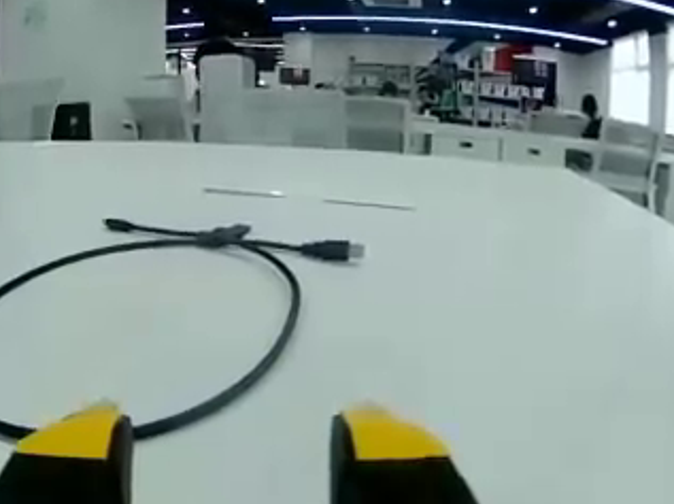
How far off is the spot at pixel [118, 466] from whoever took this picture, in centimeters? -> Approx. 8.3 cm.
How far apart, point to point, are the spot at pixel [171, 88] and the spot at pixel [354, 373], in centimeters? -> Approx. 283.9 cm.
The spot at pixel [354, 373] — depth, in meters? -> Approx. 0.229 m.
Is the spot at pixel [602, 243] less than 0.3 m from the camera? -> No.
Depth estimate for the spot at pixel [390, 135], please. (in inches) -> Approx. 92.3 in.
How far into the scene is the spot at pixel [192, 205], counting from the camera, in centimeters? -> Approx. 54.0 cm.
